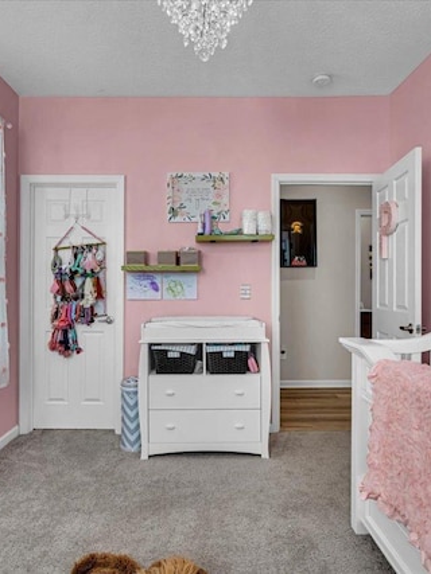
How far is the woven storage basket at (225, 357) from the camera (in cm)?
270.1
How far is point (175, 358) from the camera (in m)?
2.71
